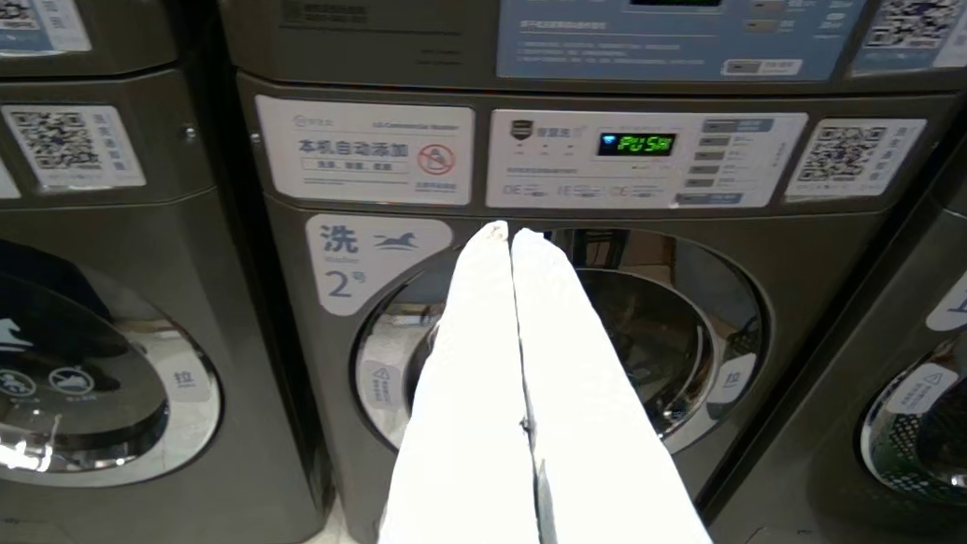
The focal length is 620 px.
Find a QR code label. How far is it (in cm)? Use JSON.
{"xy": [73, 138], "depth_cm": 55.6}
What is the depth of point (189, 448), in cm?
92.7
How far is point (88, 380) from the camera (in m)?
0.828
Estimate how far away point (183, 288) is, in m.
0.701
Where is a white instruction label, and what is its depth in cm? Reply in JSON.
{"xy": [360, 152], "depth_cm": 56.1}
